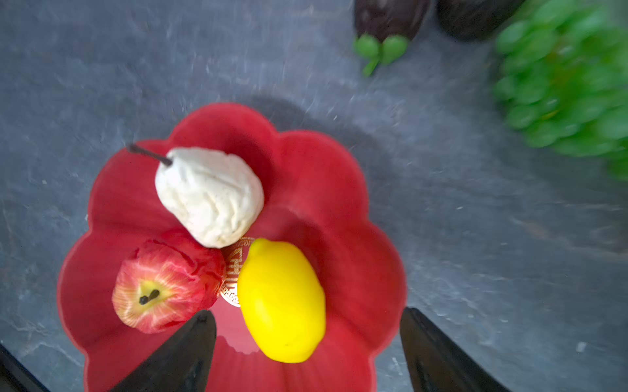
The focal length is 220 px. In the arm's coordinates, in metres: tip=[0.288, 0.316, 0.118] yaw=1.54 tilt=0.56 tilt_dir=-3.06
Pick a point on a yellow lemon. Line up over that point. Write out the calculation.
Yellow lemon: at (282, 298)
Going straight down, the gripper lands at: (310, 279)
Offset right in the image: about -0.019 m
Offset up in the image: about -0.009 m
Image right, in the arm's axes = (cos(yaw), sin(yaw)) = (cos(1.54), sin(1.54)) = (0.031, 1.000)
Image up, in the arm's axes = (-sin(yaw), cos(yaw)) = (-1.000, 0.031)
Move = offset right * image right + offset up * image up = -0.019 * (0.031, 1.000) + (-0.009) * (-1.000, 0.031) = (0.008, -0.019) m
Target = tip + move = (0.288, 0.316) + (0.008, -0.019) = (0.296, 0.297) m
Length of the move = sqrt(0.008^2 + (-0.019)^2) = 0.021 m
Already lined up (within 0.02 m)? 0.021 >= 0.02, so no
